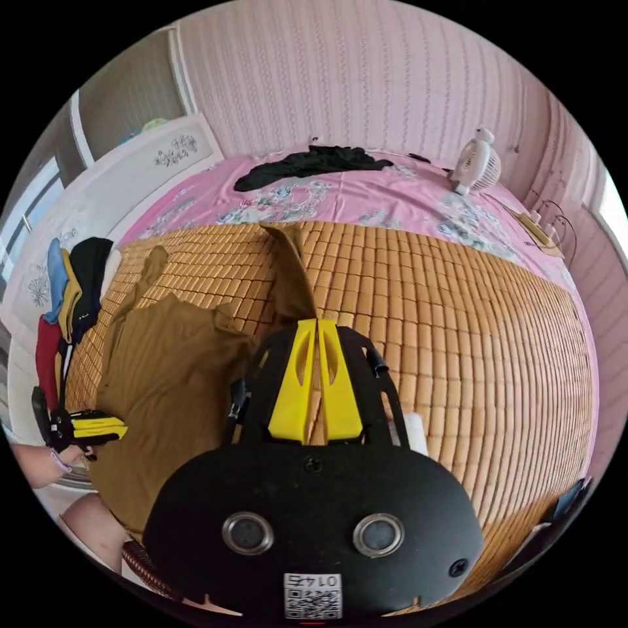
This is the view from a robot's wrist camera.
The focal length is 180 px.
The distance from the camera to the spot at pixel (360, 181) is 532 mm.
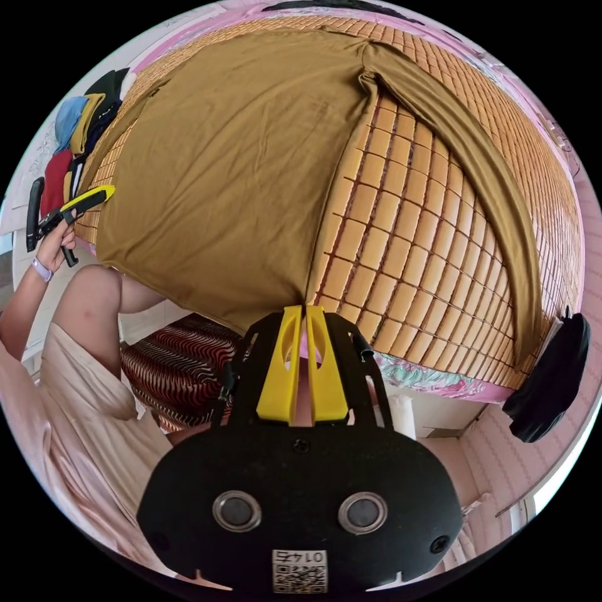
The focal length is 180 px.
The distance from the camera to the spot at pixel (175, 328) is 488 mm.
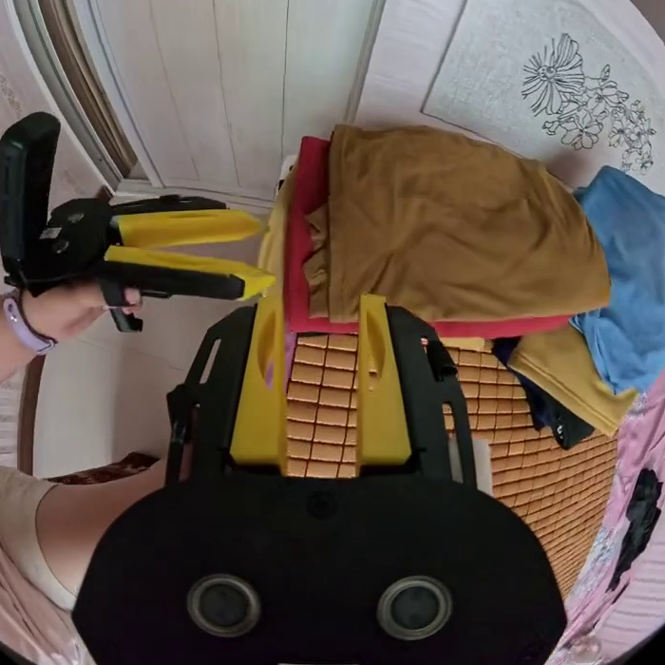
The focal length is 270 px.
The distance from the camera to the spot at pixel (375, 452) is 64 mm.
